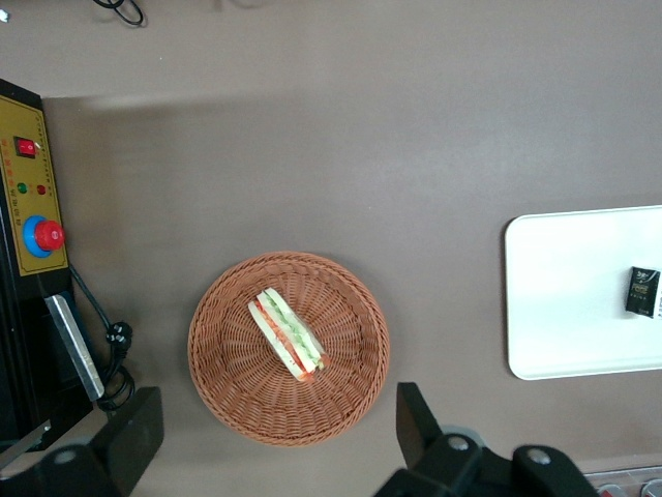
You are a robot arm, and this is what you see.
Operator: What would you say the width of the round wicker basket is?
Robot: About 28.9 centimetres
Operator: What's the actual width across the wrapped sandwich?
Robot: About 5.3 centimetres
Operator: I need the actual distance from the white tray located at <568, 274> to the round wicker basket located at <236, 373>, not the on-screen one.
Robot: About 54.9 centimetres
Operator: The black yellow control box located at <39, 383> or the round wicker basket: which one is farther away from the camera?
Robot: The round wicker basket
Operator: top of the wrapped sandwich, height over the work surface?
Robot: About 12.7 centimetres
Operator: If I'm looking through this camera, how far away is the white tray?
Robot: About 63.6 centimetres
